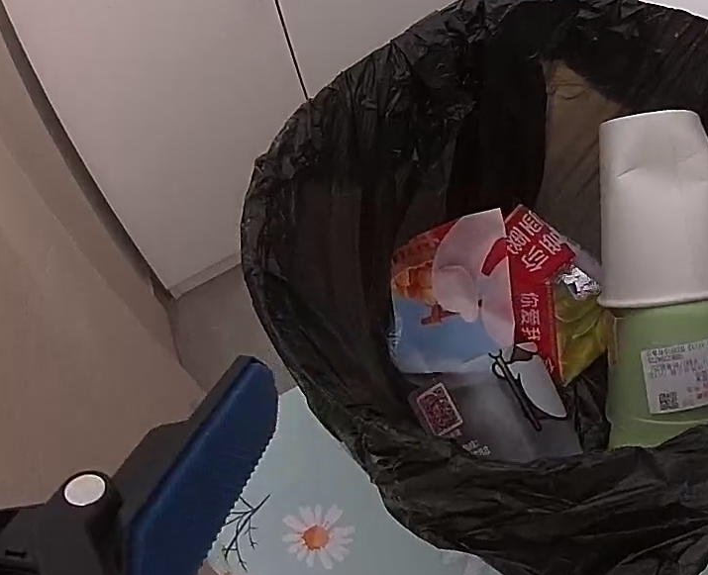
Is point column 176, row 231 at less than 36 inches from the camera? Yes or no?
=> no
Determine the additional camera distance of point column 229, row 80 over point column 144, row 415. Use inches.
=> roughly 12.3 inches
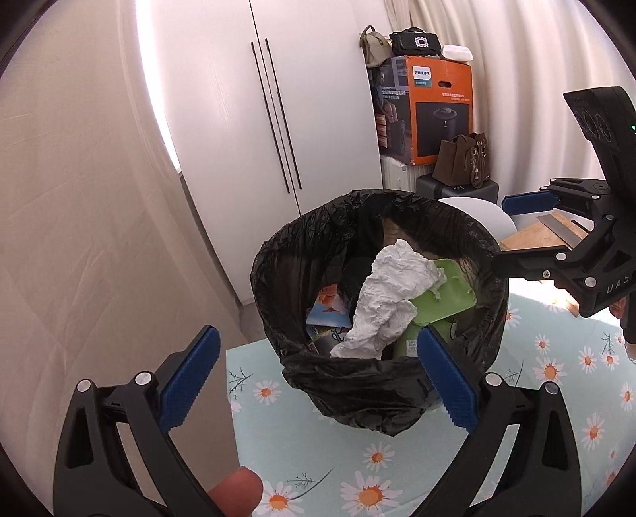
Is point column 267, row 376 at less than 30 inches from the camera? Yes or no?
=> yes
Determine the additional camera distance of point column 413, row 102 over point column 350, row 462. Use inches.
=> roughly 24.3 inches
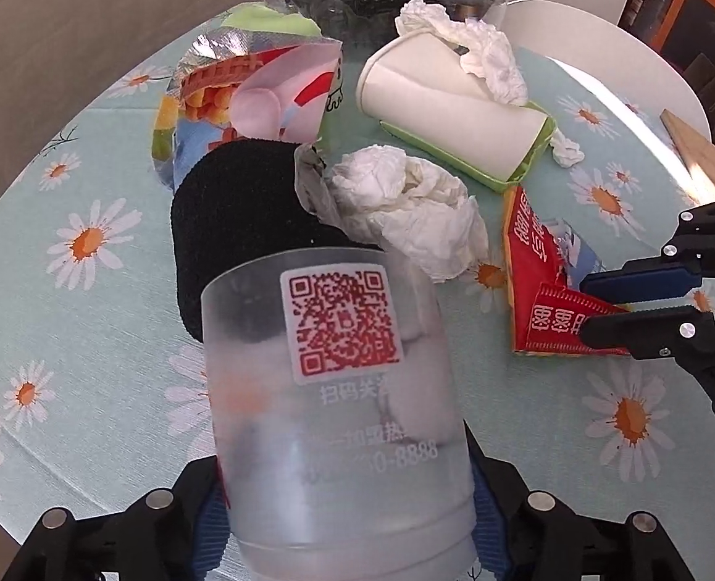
Is point column 392, row 123 at less than 4 inches from the camera? Yes or no?
=> no
Determine the additional camera distance of point column 573, row 92 over point column 388, row 372. Use inches.
=> roughly 10.0 inches
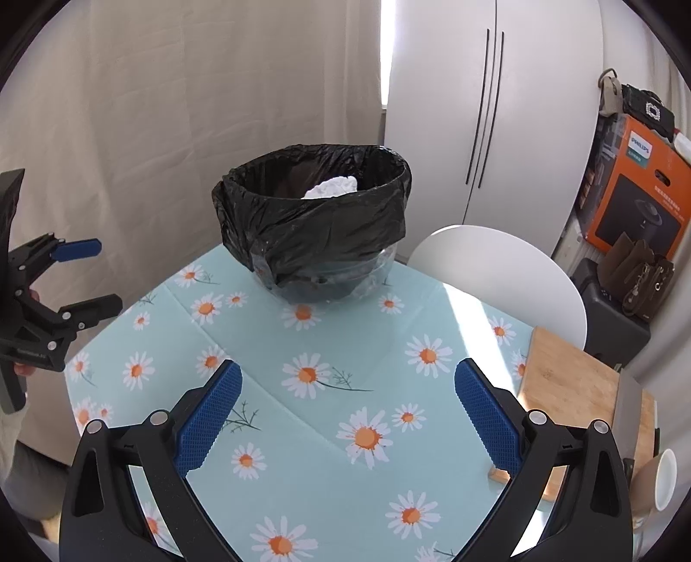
Is point column 492, row 109 at less than 80 inches from the camera? Yes or no?
=> yes
Determine the additional camera distance of point column 302, row 325 over point column 296, row 477. Use inches.
=> roughly 5.8 inches
